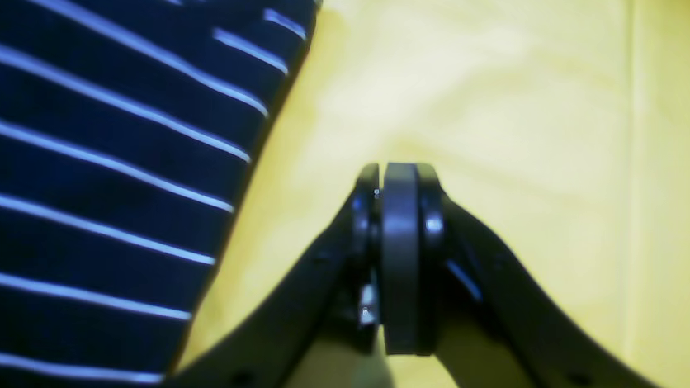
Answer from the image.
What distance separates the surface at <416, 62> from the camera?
I'd say 307 millimetres.

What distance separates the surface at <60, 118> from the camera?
I'd say 224 millimetres.

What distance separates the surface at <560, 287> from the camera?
I'd say 269 millimetres.

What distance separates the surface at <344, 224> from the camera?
I'd say 95 millimetres.

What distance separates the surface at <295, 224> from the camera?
I'd say 246 millimetres.

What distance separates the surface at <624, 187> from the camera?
I'd say 312 millimetres.

